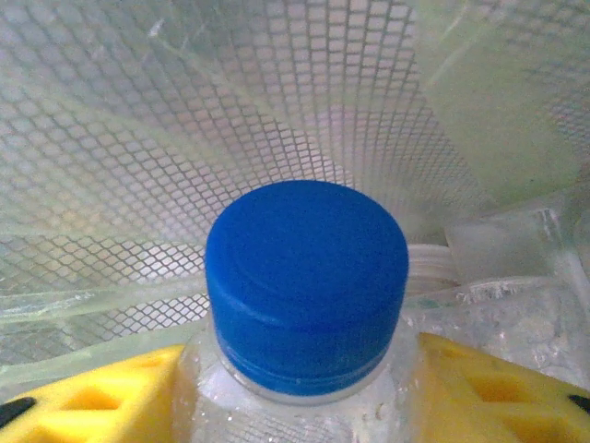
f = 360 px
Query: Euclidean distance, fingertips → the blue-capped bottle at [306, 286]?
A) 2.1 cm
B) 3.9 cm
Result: B) 3.9 cm
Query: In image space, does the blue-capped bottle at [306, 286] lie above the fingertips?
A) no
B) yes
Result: B) yes
